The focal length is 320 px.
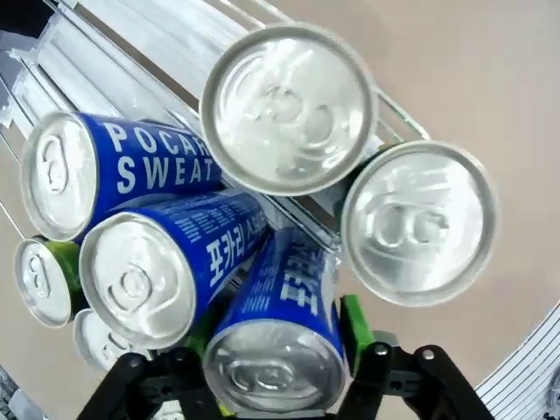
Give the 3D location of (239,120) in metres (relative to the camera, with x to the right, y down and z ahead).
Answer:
(-0.013, -0.028, 0.092)

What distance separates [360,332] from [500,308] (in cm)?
21.5

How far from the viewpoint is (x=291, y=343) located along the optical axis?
0.306ft

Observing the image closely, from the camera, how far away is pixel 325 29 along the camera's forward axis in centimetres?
20.9

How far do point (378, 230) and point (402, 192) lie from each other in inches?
0.52

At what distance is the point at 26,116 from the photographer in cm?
24.6

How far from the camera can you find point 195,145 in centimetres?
18.9

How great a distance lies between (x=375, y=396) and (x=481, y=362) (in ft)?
0.855

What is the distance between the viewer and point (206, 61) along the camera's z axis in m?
0.219

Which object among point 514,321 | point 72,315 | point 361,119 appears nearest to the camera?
point 361,119

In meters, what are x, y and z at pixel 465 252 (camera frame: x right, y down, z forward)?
(0.060, 0.013, 0.091)

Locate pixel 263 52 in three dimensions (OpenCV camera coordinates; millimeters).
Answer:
(-5, -49, 88)

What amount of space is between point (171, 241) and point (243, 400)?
62mm

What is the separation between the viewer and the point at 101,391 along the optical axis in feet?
0.247

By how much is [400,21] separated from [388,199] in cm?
19.3

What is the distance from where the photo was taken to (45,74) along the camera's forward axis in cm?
23.5

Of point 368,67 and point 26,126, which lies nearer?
point 368,67

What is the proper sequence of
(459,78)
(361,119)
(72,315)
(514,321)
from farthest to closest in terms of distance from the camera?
(514,321)
(459,78)
(72,315)
(361,119)

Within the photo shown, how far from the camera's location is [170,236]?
0.100 m

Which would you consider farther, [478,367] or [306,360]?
[478,367]

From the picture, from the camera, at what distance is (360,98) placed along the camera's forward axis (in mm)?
87

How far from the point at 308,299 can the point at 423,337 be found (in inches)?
7.48

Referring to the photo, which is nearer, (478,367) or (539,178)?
(539,178)
